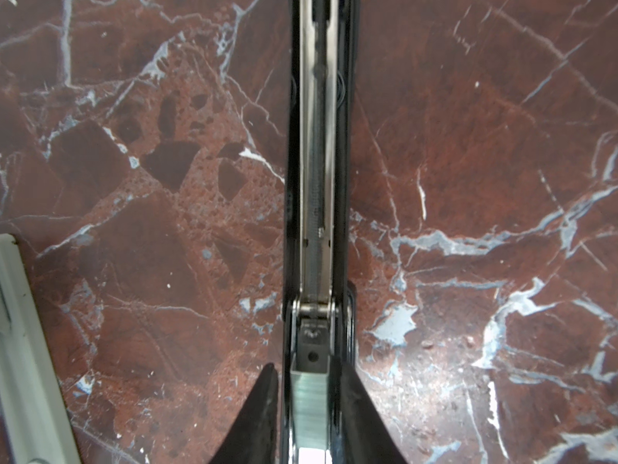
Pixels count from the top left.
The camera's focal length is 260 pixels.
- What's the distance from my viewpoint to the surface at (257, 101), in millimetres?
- 121 mm
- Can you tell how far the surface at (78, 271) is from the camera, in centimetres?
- 14.4 cm
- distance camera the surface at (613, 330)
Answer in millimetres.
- 104 mm
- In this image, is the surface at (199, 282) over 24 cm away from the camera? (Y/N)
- N
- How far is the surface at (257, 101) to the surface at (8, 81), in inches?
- 5.8 in
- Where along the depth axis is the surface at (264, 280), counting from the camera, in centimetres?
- 12.6 cm
